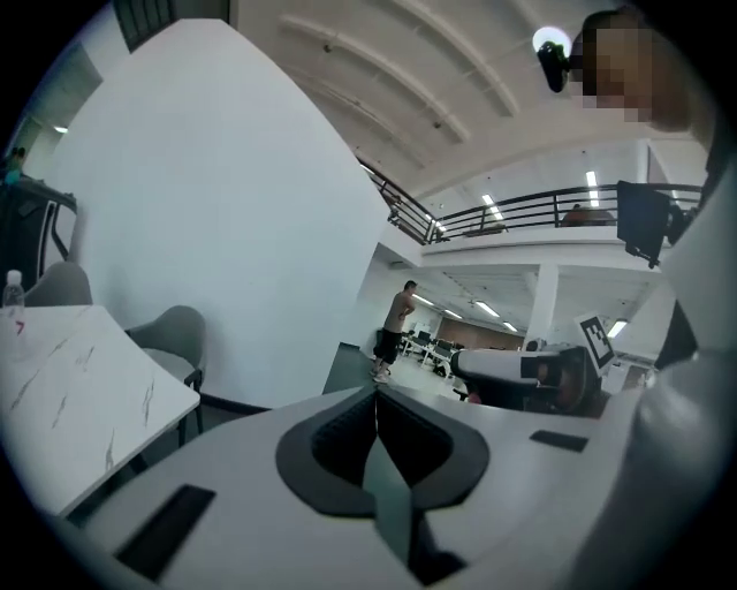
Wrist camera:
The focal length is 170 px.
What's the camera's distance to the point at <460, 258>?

2.67 m

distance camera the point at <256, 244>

1.02 m

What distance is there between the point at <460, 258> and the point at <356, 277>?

2.09 m

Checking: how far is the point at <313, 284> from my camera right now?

1.24 m

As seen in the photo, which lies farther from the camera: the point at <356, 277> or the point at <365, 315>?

the point at <365, 315>

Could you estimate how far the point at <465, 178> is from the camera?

3.44 m

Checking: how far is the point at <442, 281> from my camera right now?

4.21 m

